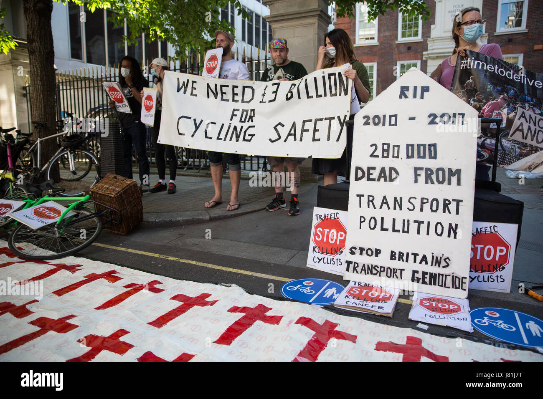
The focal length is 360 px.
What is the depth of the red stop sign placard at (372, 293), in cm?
287.7
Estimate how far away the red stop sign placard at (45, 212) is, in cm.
407.8
